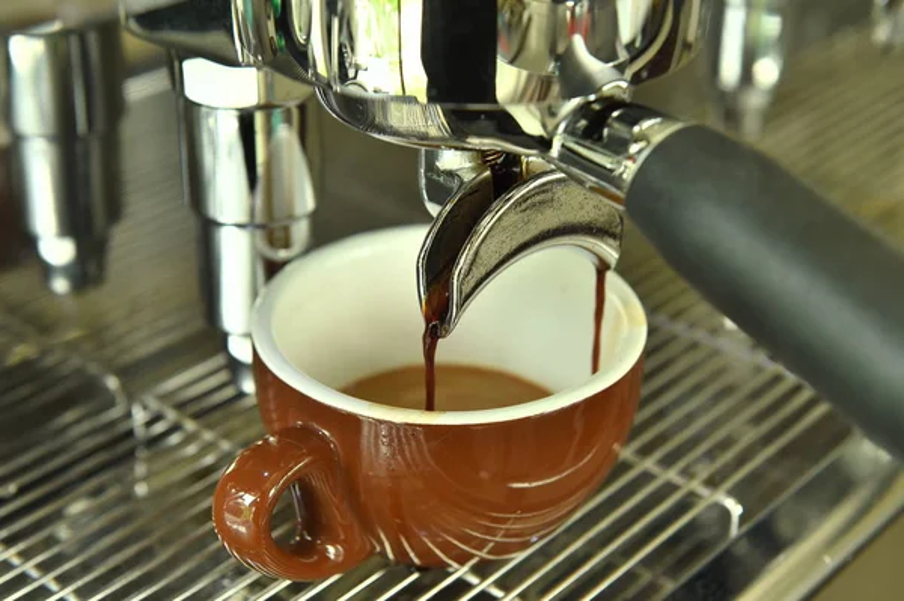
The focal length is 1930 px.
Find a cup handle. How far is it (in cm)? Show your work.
Location: (265, 488)
Edges: (244, 449), (339, 573)
Size in the image = sqrt((339 - 244)**2 + (573 - 449)**2) = 156 px
True size ~ 3.4 cm
Depth = focal length * true size / size in the image = 1930 * 3.4 / 156 = 42.1 cm
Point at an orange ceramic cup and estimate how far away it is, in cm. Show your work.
Location: (413, 449)
Edges: (223, 476), (642, 344)
Size in the image = sqrt((642 - 223)**2 + (476 - 344)**2) = 439 px
True size ~ 9.8 cm
Depth = focal length * true size / size in the image = 1930 * 9.8 / 439 = 43.1 cm
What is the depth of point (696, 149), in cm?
35.5
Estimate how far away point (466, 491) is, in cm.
42.4
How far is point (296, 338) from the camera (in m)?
0.469
